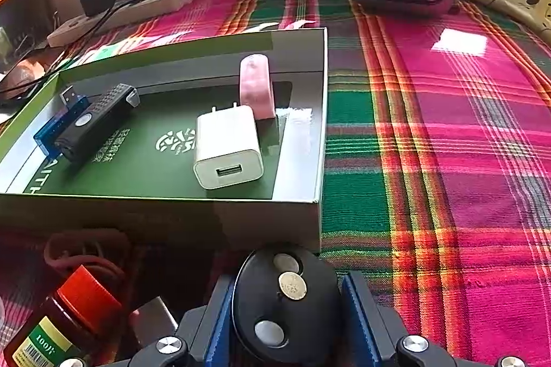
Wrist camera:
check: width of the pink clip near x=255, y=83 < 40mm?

Yes

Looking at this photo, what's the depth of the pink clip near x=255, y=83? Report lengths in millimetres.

It's roughly 186mm from the lens.

